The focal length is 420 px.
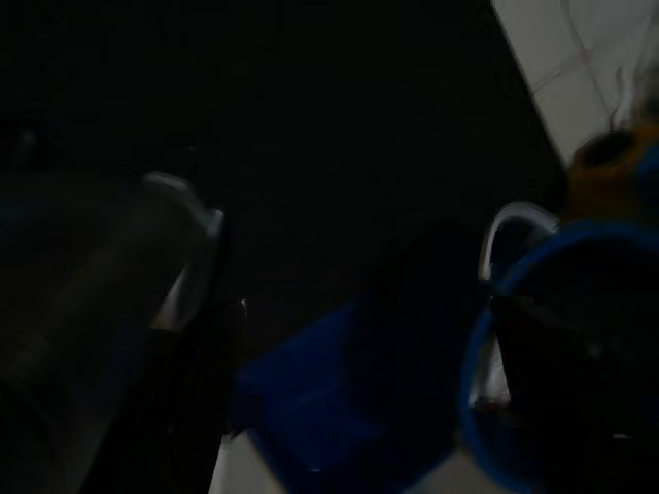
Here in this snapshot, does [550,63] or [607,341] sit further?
[550,63]

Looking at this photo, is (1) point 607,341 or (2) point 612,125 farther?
(2) point 612,125

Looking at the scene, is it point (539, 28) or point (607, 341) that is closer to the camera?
point (607, 341)

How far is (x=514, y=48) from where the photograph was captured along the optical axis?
477 mm

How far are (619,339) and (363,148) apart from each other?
29.2 centimetres

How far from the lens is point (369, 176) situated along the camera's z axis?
0.457 metres

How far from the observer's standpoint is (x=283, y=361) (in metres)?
0.463

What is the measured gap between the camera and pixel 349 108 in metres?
0.445

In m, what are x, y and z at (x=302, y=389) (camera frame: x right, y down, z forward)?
(-0.034, 0.169, 0.472)

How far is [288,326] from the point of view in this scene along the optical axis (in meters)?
0.458

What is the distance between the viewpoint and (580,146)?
1.670ft

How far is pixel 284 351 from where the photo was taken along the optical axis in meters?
0.461

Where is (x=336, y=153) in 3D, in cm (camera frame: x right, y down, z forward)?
(0.5, -9.3, 44.7)

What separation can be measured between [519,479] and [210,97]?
43.5 cm

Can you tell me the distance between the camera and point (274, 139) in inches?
16.97

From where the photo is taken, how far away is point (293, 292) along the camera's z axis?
0.453m

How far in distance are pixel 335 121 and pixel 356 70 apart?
0.193 feet

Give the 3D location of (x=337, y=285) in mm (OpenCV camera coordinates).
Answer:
(6, 50, 462)

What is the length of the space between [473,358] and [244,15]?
377 millimetres

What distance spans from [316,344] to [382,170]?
20.7 centimetres

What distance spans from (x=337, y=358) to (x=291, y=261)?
0.124m
